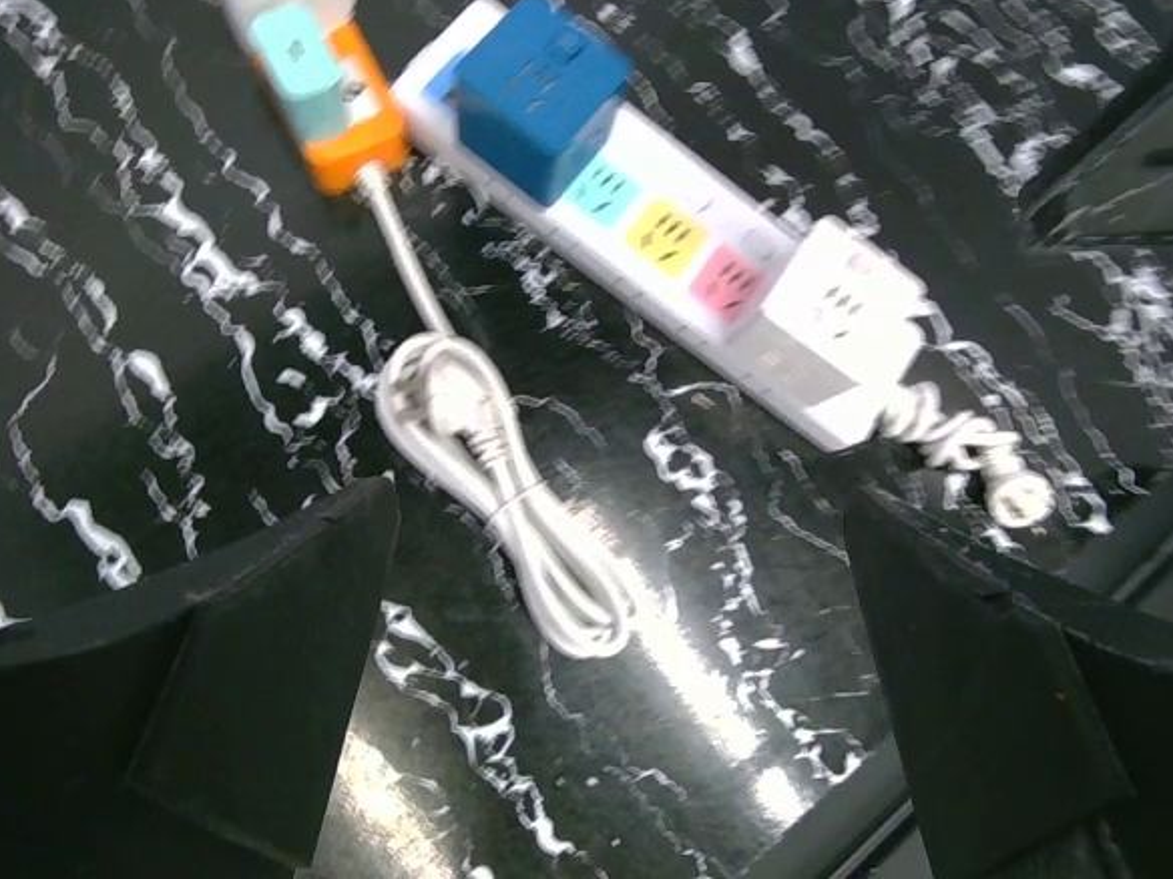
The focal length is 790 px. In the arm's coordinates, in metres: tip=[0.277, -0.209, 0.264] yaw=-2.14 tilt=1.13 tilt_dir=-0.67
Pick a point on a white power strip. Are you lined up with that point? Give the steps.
White power strip: at (677, 247)
Going straight down, the gripper lands at: (521, 562)
Gap right in the image ~ 0.071 m
Gap up in the image ~ 0.160 m
Image right, in the arm's axes = (cos(yaw), sin(yaw)) = (cos(-2.14), sin(-2.14)) = (-0.539, -0.842)
Image up, in the arm's axes = (-sin(yaw), cos(yaw)) = (0.842, -0.539)
Move = gap right * image right + gap up * image up = 0.071 * (-0.539, -0.842) + 0.160 * (0.842, -0.539) = (0.096, -0.146) m
Target = tip + move = (0.277, -0.209) + (0.096, -0.146) = (0.373, -0.355) m
Length of the move = sqrt(0.096**2 + (-0.146)**2) = 0.175 m
Lined up (within 0.02 m)? 0.175 >= 0.02, so no
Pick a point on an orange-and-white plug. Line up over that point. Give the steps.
Orange-and-white plug: at (316, 57)
Going straight down, the gripper lands at: (521, 562)
Gap right in the image ~ -0.106 m
Gap up in the image ~ 0.211 m
Image right, in the arm's axes = (cos(yaw), sin(yaw)) = (cos(-2.14), sin(-2.14)) = (-0.539, -0.842)
Image up, in the arm's axes = (-sin(yaw), cos(yaw)) = (0.842, -0.539)
Move = gap right * image right + gap up * image up = -0.106 * (-0.539, -0.842) + 0.211 * (0.842, -0.539) = (0.235, -0.024) m
Target = tip + move = (0.277, -0.209) + (0.235, -0.024) = (0.512, -0.233) m
Length of the move = sqrt(0.235**2 + (-0.024)**2) = 0.236 m
Already lined up (within 0.02 m)? 0.236 >= 0.02, so no
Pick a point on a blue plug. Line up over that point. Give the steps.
Blue plug: at (543, 85)
Going straight down, the gripper lands at: (521, 562)
Gap right in the image ~ -0.007 m (measured in the arm's xy plane; from this camera angle, the point appears right of the landing spot)
Gap up in the image ~ 0.201 m
Image right, in the arm's axes = (cos(yaw), sin(yaw)) = (cos(-2.14), sin(-2.14)) = (-0.539, -0.842)
Image up, in the arm's axes = (-sin(yaw), cos(yaw)) = (0.842, -0.539)
Move = gap right * image right + gap up * image up = -0.007 * (-0.539, -0.842) + 0.201 * (0.842, -0.539) = (0.173, -0.102) m
Target = tip + move = (0.277, -0.209) + (0.173, -0.102) = (0.450, -0.311) m
Length of the move = sqrt(0.173**2 + (-0.102)**2) = 0.201 m
Already lined up (within 0.02 m)? 0.201 >= 0.02, so no
